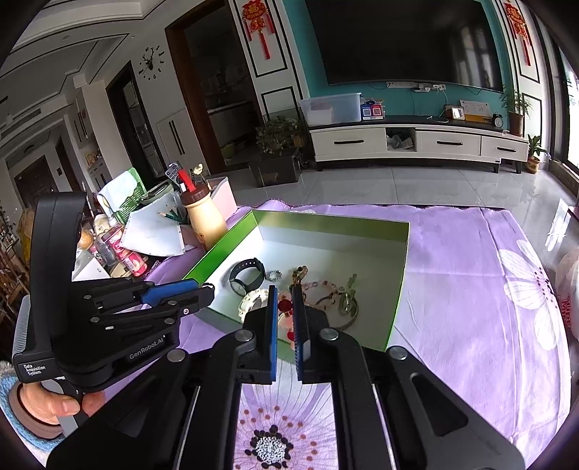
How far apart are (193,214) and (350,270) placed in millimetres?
307

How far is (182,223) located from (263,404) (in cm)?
40.5

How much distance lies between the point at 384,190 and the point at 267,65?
153.0cm

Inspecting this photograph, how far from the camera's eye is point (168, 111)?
87.76 inches

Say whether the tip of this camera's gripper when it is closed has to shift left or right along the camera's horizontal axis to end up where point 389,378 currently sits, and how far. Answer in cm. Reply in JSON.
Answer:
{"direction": "right", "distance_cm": 3.4}

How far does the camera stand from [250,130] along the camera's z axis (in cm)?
347.5

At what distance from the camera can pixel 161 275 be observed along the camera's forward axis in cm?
43.3

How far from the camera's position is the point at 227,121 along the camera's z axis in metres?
2.97

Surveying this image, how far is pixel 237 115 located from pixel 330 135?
2.23m

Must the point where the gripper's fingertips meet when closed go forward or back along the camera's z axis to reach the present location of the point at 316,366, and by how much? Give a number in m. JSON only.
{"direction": "back", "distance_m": 0.061}

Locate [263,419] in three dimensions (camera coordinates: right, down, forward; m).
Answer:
(-0.024, 0.202, 0.180)

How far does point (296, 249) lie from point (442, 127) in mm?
1652

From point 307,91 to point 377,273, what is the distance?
6.346 feet

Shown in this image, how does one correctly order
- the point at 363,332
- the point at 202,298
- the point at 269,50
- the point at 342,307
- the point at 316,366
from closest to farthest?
the point at 316,366
the point at 202,298
the point at 363,332
the point at 342,307
the point at 269,50

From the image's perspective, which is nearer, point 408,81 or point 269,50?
point 408,81

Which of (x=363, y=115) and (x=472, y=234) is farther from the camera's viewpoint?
(x=363, y=115)

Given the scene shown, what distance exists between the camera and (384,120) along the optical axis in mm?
1453

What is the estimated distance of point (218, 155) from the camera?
2.69 meters

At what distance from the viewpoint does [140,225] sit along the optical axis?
0.47 meters

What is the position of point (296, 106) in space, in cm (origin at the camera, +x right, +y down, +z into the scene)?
(9.4, -118.6, 181.6)

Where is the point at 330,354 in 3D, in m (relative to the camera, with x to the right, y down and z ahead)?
(0.016, 0.044, 0.072)

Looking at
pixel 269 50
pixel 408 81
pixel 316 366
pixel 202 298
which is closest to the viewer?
pixel 316 366

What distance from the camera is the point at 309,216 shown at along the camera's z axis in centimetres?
35.2

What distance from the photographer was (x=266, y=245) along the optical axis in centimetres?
43.4

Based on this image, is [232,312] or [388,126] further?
[388,126]

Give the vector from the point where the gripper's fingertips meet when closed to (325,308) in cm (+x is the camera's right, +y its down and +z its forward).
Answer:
(5.1, 6.1, 15.2)

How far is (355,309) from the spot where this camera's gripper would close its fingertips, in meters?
0.17
